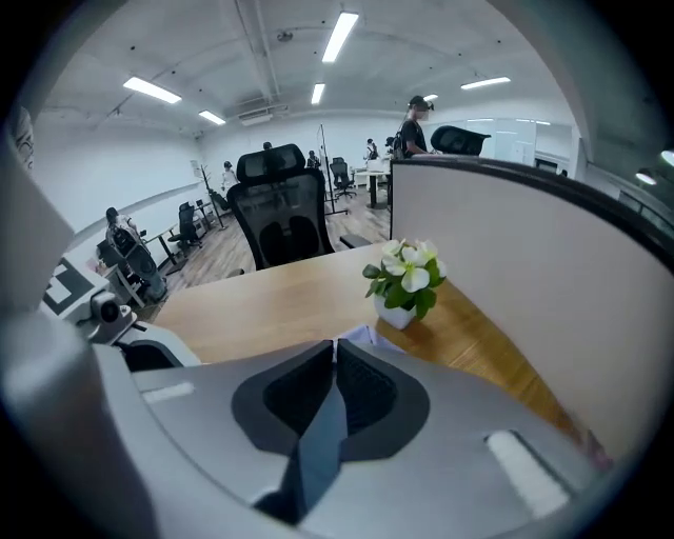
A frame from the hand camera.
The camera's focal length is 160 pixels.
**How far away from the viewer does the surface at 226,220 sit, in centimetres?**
around 430.1 cm

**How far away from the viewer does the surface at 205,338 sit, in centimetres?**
around 26.2 cm

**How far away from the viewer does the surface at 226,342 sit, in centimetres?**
around 25.5 cm

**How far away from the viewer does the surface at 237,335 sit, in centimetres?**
around 26.9 cm

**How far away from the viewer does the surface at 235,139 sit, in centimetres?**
around 367.7 cm

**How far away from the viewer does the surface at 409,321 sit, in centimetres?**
around 23.7 cm

